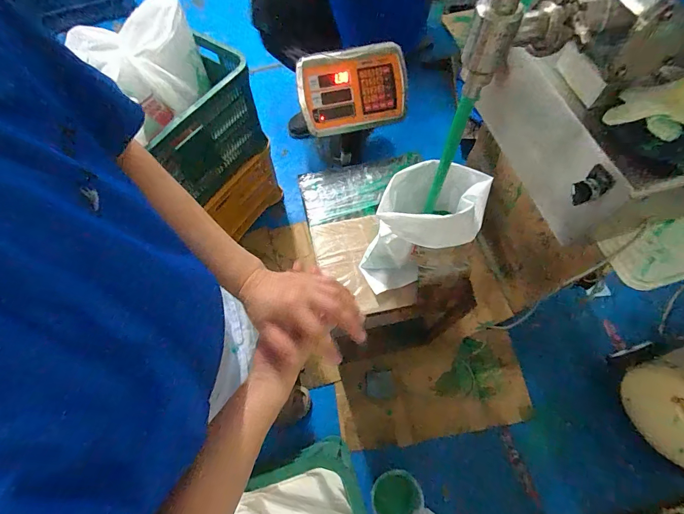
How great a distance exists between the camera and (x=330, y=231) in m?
0.80

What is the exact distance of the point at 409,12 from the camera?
3.636ft

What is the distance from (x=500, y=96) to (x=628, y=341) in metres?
1.01

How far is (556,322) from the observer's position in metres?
1.22

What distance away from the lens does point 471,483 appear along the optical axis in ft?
3.46

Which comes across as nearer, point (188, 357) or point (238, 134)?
point (188, 357)

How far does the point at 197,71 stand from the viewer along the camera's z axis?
961 mm

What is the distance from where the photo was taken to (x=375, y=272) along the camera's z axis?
748 mm

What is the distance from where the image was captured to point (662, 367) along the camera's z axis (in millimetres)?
895

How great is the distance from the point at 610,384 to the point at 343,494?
3.248 ft

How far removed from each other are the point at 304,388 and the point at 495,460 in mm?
623

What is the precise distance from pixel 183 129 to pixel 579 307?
4.461ft

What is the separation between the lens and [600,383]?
111.3 cm

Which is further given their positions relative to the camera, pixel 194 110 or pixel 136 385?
pixel 194 110

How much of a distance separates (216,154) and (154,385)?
33.39 inches

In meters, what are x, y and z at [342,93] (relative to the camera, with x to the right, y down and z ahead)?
(0.002, -0.360, 0.780)

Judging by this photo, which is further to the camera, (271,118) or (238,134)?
(271,118)

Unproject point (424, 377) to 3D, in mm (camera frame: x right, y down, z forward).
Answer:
(274, 397, 1166)

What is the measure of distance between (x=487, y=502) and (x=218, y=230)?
1.11 meters

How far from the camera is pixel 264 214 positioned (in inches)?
55.76

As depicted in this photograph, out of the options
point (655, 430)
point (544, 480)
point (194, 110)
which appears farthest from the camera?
point (544, 480)

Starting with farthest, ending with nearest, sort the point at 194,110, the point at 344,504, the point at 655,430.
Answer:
the point at 655,430 → the point at 194,110 → the point at 344,504

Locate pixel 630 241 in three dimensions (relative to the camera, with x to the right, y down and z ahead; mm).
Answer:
(417, -22, 510)
